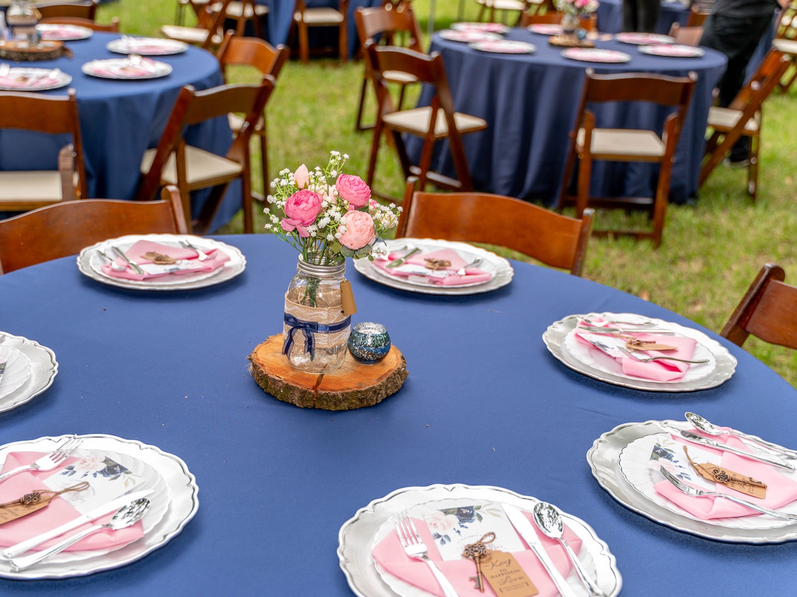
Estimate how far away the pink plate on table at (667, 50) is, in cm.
485.9
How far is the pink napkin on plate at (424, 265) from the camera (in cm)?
177.6
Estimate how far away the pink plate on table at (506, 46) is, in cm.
459.8
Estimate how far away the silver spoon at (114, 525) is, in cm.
98.5
